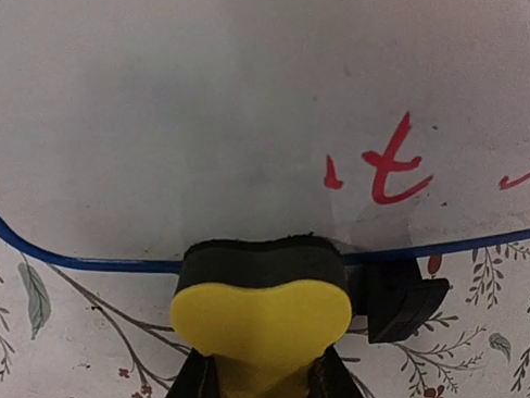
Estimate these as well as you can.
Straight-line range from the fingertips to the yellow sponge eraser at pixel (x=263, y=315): 1.1 in.
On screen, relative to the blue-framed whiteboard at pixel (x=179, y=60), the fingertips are lower.
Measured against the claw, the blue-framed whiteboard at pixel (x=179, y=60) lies left.
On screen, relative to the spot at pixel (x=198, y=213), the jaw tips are lower.
